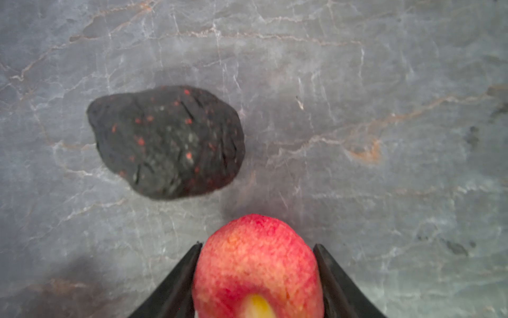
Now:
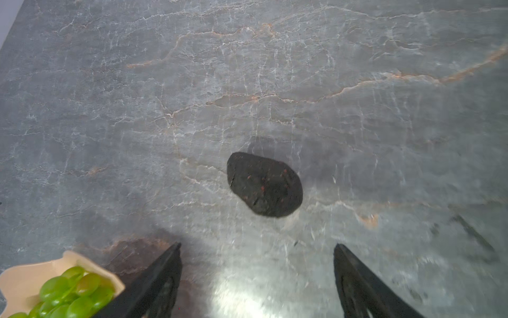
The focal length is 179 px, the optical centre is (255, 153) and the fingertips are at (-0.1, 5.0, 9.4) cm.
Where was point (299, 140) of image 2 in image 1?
[231, 55]
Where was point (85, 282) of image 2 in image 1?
out of view
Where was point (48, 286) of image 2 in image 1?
out of view
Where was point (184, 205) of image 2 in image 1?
[77, 216]
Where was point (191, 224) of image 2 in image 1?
[95, 242]
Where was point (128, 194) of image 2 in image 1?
out of view
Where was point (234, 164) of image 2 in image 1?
[97, 116]
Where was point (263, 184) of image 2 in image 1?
[141, 132]
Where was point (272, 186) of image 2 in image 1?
[162, 130]
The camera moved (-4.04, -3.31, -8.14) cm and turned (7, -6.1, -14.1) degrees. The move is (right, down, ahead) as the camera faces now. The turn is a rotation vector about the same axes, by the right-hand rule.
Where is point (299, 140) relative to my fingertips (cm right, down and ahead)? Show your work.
Match in image 1: (231, 55)
Lens distortion: small
With the camera's turn undone = (231, 55) rotated by (-7, 6.1, 14.1) degrees = (271, 81)
Disparity in y = 81 - 140 = -59 px
Pixels from centre = 81 - 153 = -72 px
Depth = (focal length × move down - pixels from centre × move ahead) / disparity = (179 × (-3.31) - (-72) × (-8.14)) / (-59) = (-592.49 - 586.08) / (-59) = -1178.57 / (-59) = 20.0 cm
Right of the camera = (x - centre x) × depth / focal length = (299 - 255) × 20.0 / 179 = 4.9 cm
Down from the camera = (y - centre y) × depth / focal length = (140 - 153) × 20.0 / 179 = -1.5 cm
Offset = (right, down, depth) - fingertips = (4.9, -1.5, 20.0) - (-0.1, 5.0, 9.4) = (5.0, -6.5, 10.6) cm
Between the fingers? no
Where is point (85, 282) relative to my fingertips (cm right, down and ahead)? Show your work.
Match in image 1: out of view, so can't triangulate
Depth ≈ 18.1 cm
Right of the camera ≈ -17.3 cm
Down from the camera ≈ 12.3 cm
Offset = (right, down, depth) - fingertips = (-17.3, 12.3, 18.1) - (-0.1, 5.0, 9.4) = (-17.2, 7.3, 8.7) cm
Between the fingers? no
